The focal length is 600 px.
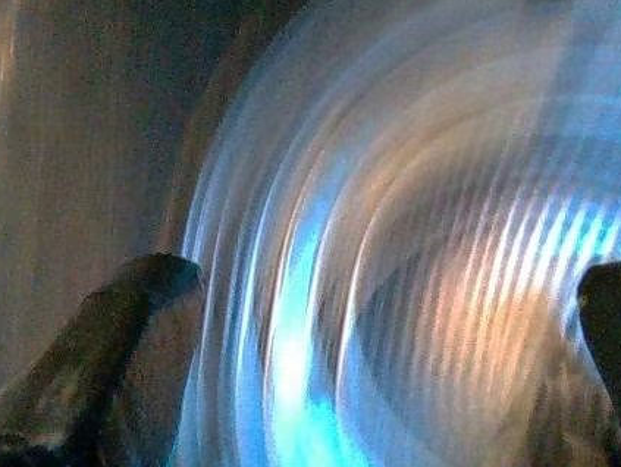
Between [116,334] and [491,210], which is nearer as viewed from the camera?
[116,334]

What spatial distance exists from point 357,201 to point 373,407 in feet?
0.544

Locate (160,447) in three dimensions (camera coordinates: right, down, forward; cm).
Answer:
(-1.9, 2.7, 7.4)

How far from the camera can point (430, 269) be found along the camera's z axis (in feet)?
1.525

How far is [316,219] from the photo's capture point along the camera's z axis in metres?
0.470

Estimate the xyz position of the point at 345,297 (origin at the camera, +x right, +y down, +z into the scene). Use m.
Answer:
(0.028, 0.052, 0.478)

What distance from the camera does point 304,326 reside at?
47.9 centimetres

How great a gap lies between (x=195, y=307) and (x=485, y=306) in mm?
398

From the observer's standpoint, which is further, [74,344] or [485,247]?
[485,247]

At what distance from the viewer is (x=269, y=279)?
1.533ft

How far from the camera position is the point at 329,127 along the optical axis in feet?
1.484

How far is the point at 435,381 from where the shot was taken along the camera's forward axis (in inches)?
18.09

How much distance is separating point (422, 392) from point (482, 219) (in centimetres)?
14.3

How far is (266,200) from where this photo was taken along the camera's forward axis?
17.69 inches

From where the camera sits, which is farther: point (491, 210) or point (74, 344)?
point (491, 210)

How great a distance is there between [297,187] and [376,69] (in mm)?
104

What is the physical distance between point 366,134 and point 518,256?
148 mm

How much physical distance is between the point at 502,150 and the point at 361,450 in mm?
258

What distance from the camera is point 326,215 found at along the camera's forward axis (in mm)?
471

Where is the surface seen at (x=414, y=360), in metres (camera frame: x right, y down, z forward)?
(0.083, 0.101, 0.466)

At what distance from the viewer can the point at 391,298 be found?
473mm
